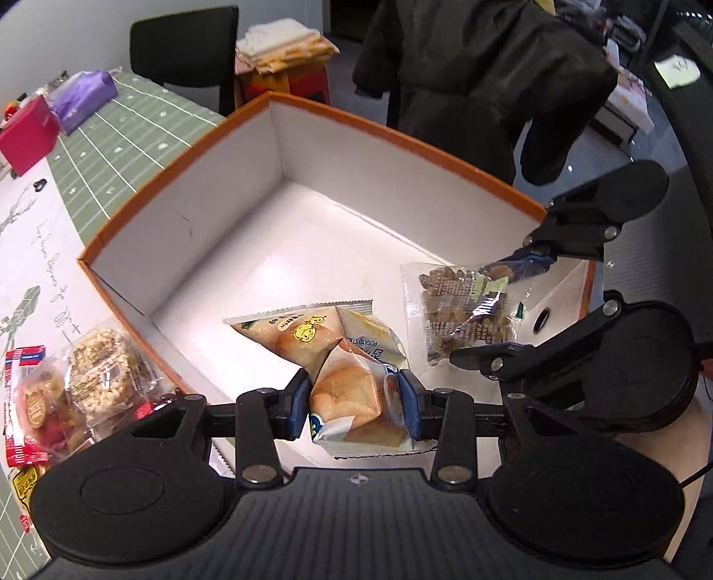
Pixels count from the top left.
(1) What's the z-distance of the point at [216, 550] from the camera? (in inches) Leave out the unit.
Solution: 1.5
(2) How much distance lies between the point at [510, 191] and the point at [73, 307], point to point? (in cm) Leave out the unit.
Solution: 43.5
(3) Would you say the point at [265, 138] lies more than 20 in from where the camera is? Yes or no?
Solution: no
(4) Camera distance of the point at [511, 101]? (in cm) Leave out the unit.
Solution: 46.2
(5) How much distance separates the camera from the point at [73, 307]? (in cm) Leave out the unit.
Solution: 27.3
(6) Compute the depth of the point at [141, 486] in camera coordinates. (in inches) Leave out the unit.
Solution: 1.9
